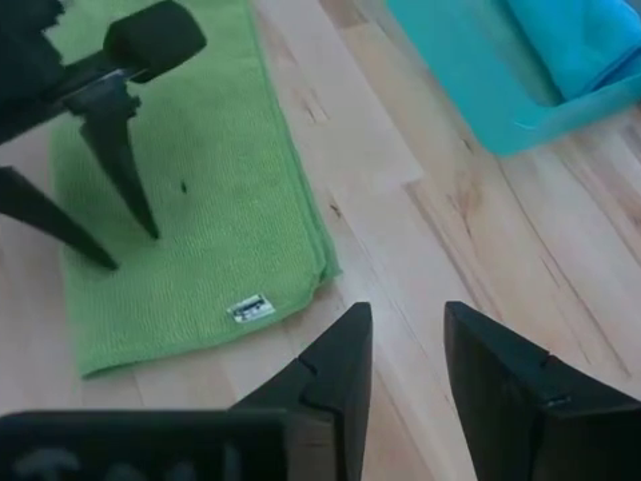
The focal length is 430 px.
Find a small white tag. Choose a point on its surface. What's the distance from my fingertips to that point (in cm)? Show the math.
Where the fingertips would meet: at (407, 316), depth ≈ 10.9 cm
Small white tag: at (250, 309), depth ≈ 25.3 cm
Forward = object depth - fingertip depth = 25.3 - 10.9 = 14.4 cm
Right of the fingertips ≈ -7.8 cm
Down from the fingertips ≈ 2.0 cm
Straight-line distance = sqrt(forward^2 + right^2 + down^2) = sqrt(14.4^2 + (-7.8)^2 + 2.0^2) = 16.5 cm
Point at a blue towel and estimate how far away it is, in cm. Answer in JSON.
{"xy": [585, 34], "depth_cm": 33.7}
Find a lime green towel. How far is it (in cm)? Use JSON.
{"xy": [241, 247], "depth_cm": 26.7}
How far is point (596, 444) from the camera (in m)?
0.047
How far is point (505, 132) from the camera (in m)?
0.309
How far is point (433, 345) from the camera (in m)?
0.265
